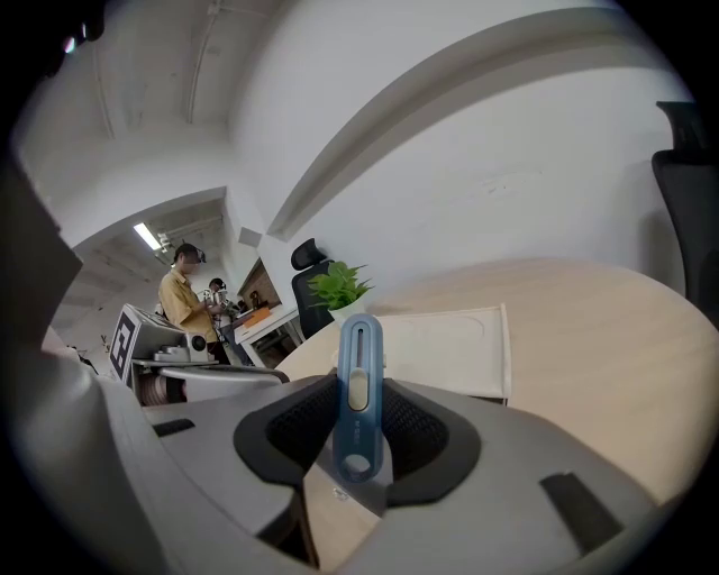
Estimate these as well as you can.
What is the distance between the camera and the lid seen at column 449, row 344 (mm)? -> ~197 mm
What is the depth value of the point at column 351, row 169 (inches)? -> ~30.9 in
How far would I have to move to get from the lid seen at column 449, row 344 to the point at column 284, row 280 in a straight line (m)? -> ~1.606 m
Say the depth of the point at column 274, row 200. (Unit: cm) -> ~110.6 cm
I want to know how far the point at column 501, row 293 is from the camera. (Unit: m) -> ~0.356 m
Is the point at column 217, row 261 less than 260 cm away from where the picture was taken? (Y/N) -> N
